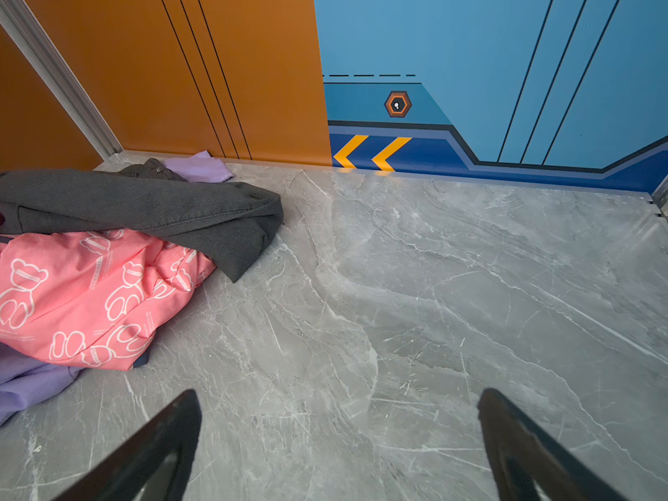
[request] How far is the point at (528,168) from me, looking through this camera?
[reply] ~500mm.
[request] Camera-wise, the point at (349,241) or the point at (340,419), which is closer?
[reply] The point at (340,419).
[request] Give me the direct distance from the point at (108,200) to the point at (301,309).
[reply] ~276mm.
[request] how far is it the point at (340,419) to the point at (349,241)
[reply] ~232mm.
[request] Along the camera's optical axis, how much farther is the point at (108,200) than the point at (253,408)?
[reply] ~52mm.
